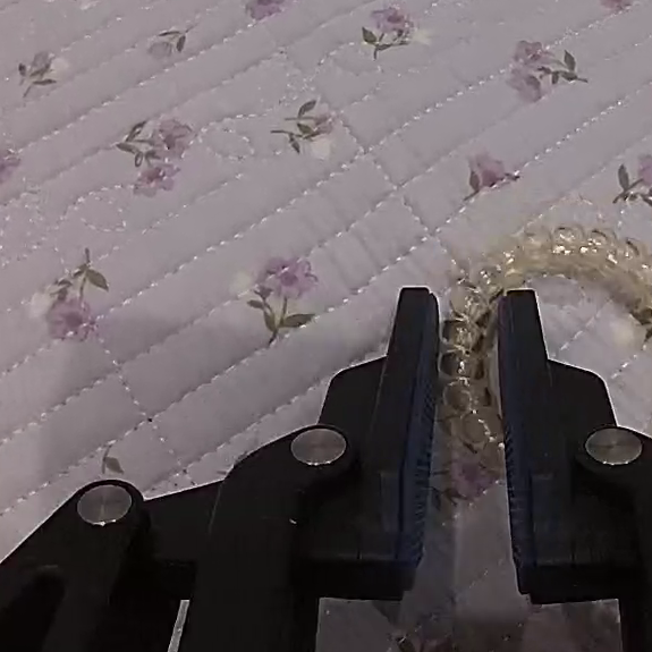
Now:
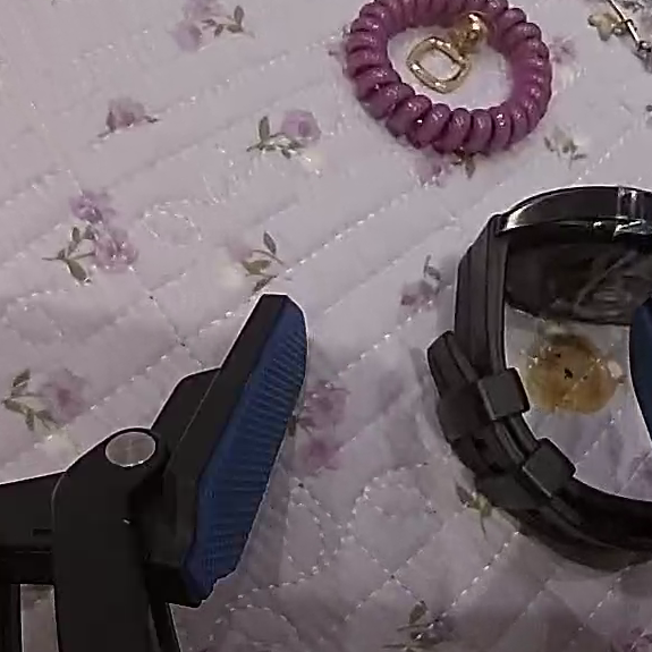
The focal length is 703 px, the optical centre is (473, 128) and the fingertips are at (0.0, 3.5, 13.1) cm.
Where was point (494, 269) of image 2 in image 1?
out of view
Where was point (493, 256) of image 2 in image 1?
out of view
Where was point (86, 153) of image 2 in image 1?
[454, 218]
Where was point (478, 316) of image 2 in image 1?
out of view
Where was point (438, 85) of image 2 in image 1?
out of view
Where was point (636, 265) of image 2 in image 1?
out of view
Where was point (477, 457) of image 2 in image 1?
out of view
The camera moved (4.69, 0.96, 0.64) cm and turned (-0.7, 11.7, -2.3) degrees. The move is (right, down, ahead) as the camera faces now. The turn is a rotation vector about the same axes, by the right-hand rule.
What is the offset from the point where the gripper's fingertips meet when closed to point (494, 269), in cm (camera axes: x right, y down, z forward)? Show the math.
In image 1: out of view, so can't triangulate
Depth ≈ 11.8 cm
Right of the camera = (x − centre x) × depth ÷ focal length = (494 − 473) × 11.8 ÷ 703 = 0.4 cm
Down from the camera = (y − centre y) × depth ÷ focal length = (269 − 128) × 11.8 ÷ 703 = 2.4 cm
From the fingertips = (right, down, depth) − fingertips = (0.4, 2.4, 11.8) − (0.0, 3.5, 13.1) = (0.4, -1.1, -1.3) cm
Is that point where the fingertips would close? maybe
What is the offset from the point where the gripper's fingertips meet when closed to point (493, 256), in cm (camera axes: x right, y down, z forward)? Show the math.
In image 1: out of view, so can't triangulate
Depth ≈ 11.9 cm
Right of the camera = (x − centre x) × depth ÷ focal length = (493 − 473) × 11.9 ÷ 703 = 0.3 cm
Down from the camera = (y − centre y) × depth ÷ focal length = (256 − 128) × 11.9 ÷ 703 = 2.2 cm
From the fingertips = (right, down, depth) − fingertips = (0.3, 2.2, 11.9) − (0.0, 3.5, 13.1) = (0.3, -1.3, -1.2) cm
Is that point where the fingertips would close? maybe
